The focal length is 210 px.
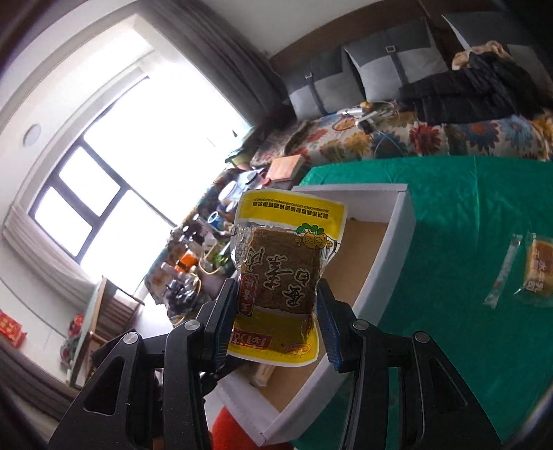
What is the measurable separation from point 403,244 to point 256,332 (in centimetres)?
33.4

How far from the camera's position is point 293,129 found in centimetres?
135.5

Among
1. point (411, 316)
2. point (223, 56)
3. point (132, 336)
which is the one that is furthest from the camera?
point (223, 56)

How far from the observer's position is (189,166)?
2.843 metres

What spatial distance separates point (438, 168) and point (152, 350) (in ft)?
1.949

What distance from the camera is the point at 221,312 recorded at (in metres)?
0.083

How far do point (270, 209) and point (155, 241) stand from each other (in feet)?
10.108

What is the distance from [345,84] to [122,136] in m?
2.726

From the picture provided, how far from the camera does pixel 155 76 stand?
204.0 cm

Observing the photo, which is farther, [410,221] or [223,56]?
[223,56]

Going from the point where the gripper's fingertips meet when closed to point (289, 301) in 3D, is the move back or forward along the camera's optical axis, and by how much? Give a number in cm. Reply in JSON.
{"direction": "back", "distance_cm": 3.2}

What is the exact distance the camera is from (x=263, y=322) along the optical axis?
0.098 m

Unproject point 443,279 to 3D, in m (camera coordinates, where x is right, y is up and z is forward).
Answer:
(0.288, -0.085, 0.267)

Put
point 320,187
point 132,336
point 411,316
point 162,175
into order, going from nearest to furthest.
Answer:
point 132,336, point 411,316, point 320,187, point 162,175

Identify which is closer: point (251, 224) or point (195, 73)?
point (251, 224)

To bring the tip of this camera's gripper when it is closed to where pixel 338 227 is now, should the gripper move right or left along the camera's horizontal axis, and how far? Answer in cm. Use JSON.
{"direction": "right", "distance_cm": 3.3}

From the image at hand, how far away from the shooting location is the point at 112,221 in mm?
2207

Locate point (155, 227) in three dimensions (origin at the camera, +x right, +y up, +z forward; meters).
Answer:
(-1.670, 0.021, 2.698)

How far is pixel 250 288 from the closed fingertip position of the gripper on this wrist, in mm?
32

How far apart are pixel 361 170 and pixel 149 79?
329.3cm

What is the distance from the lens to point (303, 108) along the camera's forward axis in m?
1.297

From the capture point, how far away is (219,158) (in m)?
2.876

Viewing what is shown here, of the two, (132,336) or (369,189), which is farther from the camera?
(369,189)

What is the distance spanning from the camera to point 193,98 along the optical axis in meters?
1.856

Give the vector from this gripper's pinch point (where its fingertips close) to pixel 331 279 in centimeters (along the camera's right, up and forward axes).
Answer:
(12.0, -6.7, 29.3)

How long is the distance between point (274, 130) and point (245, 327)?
1.645 m

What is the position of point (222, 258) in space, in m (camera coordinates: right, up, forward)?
(-0.182, -0.104, 0.740)
